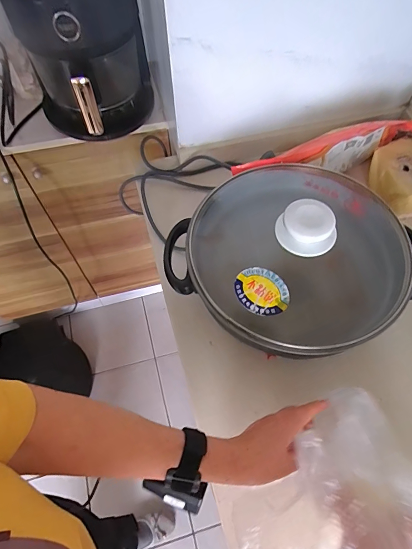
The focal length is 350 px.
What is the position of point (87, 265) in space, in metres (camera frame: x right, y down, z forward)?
(-0.396, -0.023, 1.205)

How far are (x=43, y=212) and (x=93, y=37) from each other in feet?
1.562

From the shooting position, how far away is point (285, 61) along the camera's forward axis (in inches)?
24.19

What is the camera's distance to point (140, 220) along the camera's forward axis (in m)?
1.084

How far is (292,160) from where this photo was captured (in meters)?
0.594

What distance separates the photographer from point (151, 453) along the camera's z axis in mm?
326

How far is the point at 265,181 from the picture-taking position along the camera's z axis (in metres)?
0.587

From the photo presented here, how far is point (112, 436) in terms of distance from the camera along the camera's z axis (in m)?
0.308

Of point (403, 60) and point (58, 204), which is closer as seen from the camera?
point (403, 60)

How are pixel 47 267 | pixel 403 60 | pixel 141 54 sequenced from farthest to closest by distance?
pixel 47 267 → pixel 141 54 → pixel 403 60

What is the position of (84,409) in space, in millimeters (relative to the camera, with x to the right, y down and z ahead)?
(-108, 122, 306)

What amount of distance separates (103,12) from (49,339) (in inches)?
38.76

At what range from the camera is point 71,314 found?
57.42 inches

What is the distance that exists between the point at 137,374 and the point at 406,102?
117.0 cm

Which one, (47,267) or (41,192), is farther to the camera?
(47,267)

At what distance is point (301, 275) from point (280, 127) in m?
0.344

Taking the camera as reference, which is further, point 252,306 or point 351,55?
point 351,55

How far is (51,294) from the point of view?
1.277m

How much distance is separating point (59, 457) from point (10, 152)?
28.50 inches

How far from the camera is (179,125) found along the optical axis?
2.283 feet

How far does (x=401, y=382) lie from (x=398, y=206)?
307mm

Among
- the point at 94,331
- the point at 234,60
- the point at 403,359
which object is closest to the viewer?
the point at 403,359

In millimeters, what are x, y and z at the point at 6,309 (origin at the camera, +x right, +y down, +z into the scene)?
(-713, 133, 1286)
